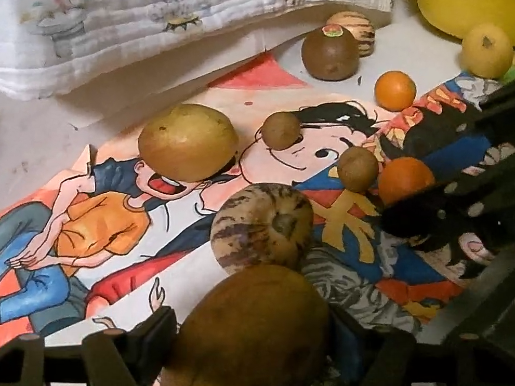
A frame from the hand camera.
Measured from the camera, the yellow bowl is three hundred seven millimetres away.
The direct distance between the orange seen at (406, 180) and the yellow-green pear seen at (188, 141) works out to one hundred thirty-six millimetres.
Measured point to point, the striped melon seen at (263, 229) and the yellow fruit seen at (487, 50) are two hundred seventy-nine millimetres apart.
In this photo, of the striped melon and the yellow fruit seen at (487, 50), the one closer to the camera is the striped melon.
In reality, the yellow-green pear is sixty-four millimetres wide.
